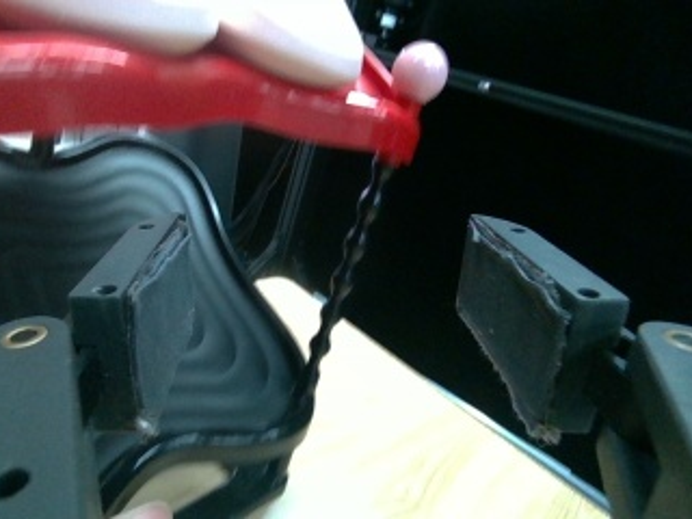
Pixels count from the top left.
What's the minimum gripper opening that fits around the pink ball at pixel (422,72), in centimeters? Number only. 3
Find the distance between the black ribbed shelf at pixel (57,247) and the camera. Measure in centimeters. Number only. 33
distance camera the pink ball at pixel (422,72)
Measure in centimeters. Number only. 26
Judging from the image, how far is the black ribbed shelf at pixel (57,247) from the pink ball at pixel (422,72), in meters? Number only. 0.26
